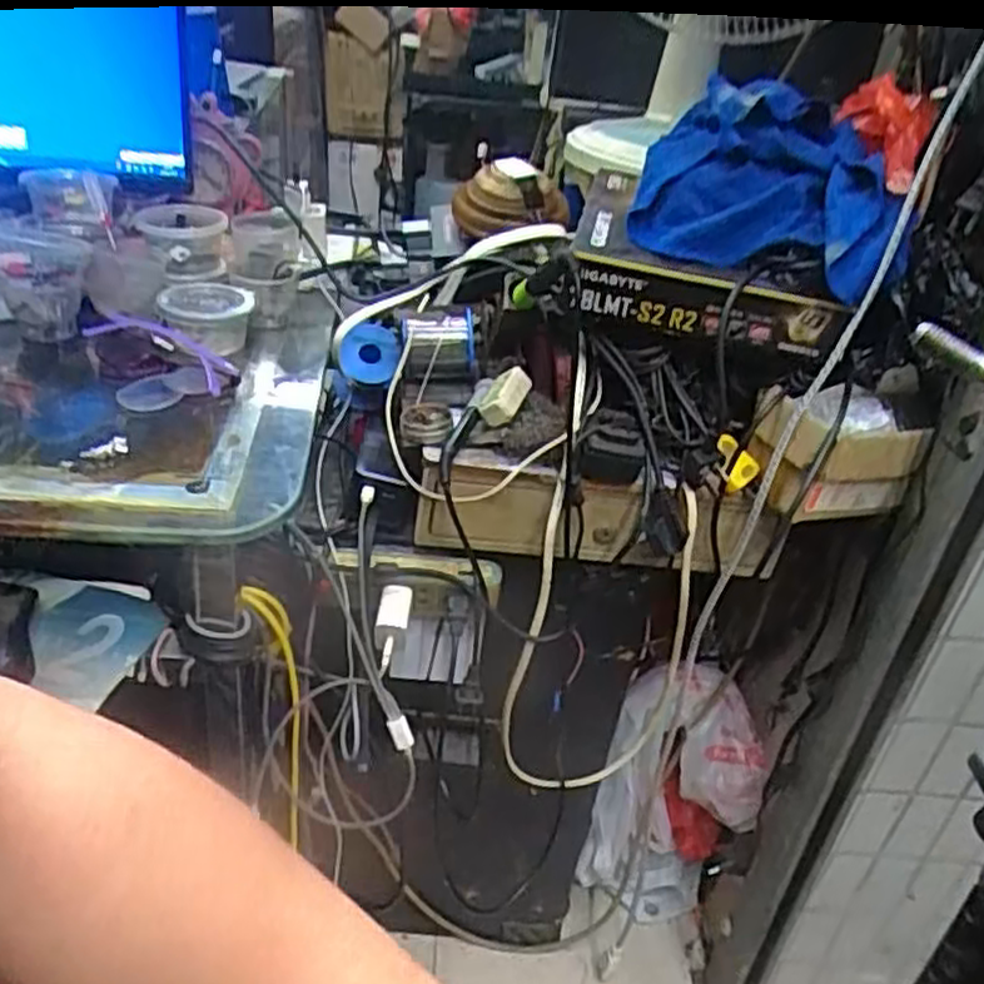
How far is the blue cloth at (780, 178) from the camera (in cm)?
69.1
